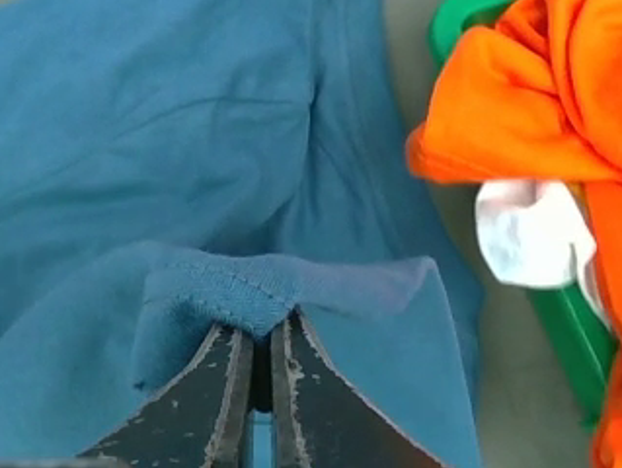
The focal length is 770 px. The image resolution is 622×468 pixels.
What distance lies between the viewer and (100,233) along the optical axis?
32.5 cm

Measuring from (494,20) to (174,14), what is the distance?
0.140 metres

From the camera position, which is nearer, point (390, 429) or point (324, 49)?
point (390, 429)

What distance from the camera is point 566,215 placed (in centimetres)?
27.4

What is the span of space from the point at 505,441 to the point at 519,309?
0.060 m

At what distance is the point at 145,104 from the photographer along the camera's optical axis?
13.07 inches

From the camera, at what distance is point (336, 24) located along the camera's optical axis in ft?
1.164

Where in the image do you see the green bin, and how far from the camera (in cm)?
[490,2], 31.1 cm

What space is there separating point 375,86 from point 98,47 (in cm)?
12.7

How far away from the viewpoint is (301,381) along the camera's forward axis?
0.102m

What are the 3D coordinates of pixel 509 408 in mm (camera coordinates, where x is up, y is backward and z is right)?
(-78, -348, 89)

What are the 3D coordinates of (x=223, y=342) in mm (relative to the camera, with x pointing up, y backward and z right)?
(-17, -118, -14)

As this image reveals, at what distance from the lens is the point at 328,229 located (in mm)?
342

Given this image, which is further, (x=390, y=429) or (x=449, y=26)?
(x=449, y=26)

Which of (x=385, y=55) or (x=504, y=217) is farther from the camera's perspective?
(x=385, y=55)

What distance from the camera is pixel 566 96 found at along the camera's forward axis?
287 mm

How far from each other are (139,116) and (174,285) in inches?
8.10

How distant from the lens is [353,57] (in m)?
0.354
